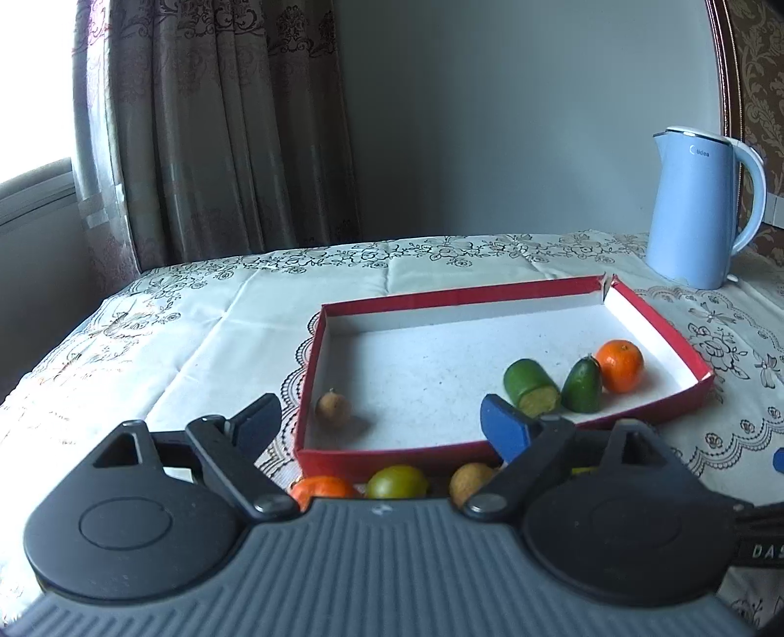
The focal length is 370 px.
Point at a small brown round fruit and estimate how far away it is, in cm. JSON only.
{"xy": [333, 407], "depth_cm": 24.8}
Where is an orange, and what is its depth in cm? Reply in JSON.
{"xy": [622, 363], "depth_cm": 23.1}
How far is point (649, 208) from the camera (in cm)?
82.5
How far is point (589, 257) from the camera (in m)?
0.51
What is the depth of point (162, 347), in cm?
36.4
